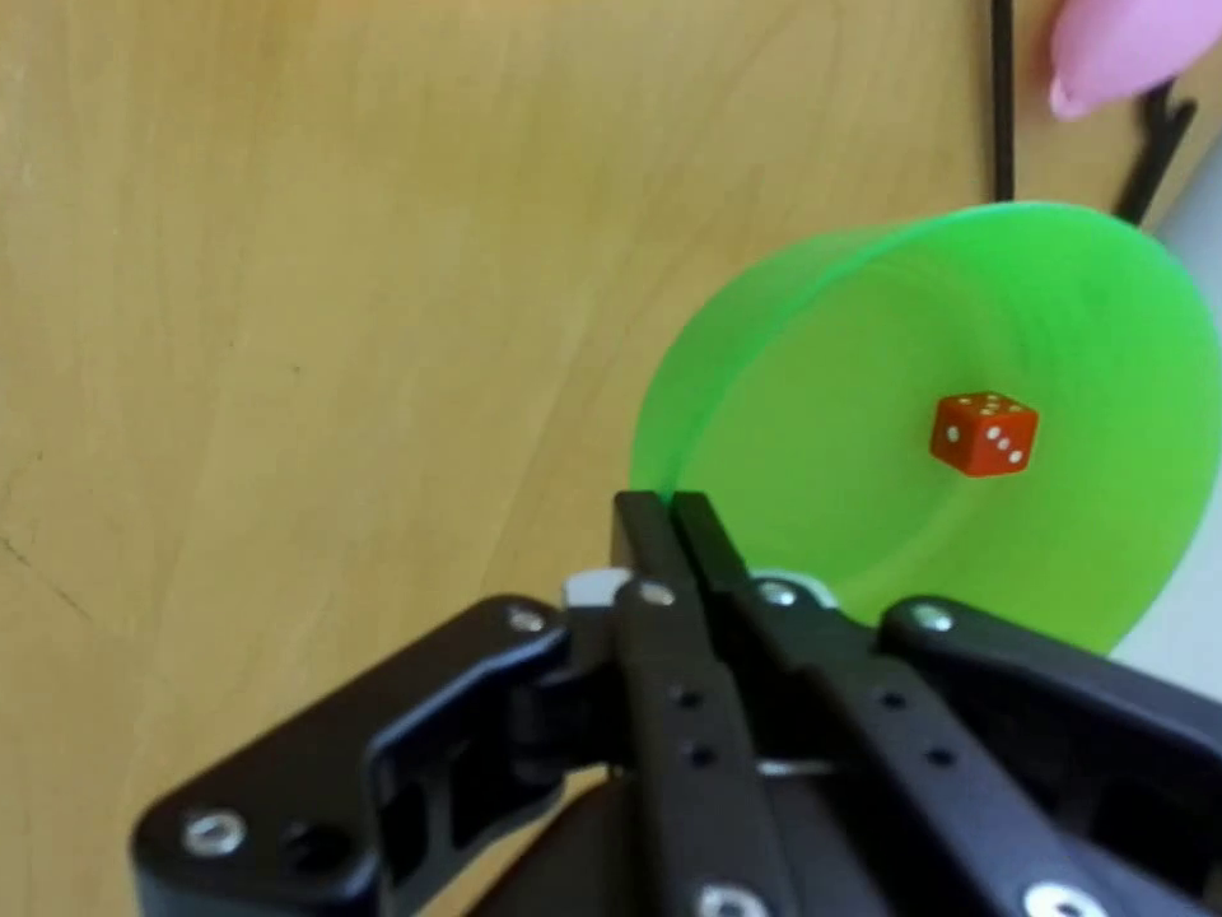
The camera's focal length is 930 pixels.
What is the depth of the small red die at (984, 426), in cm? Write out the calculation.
True size ≈ 1.9 cm
Edge pixels: (977, 476), (989, 393)
Size in the image = √((989 - 977)² + (476 - 393)²) = 84 px
Distance from the camera = focal length × true size / size in the image = 930 × 1.9 / 84 = 21.0 cm
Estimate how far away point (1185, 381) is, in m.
0.184
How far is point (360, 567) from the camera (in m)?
0.380
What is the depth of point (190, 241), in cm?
30.7
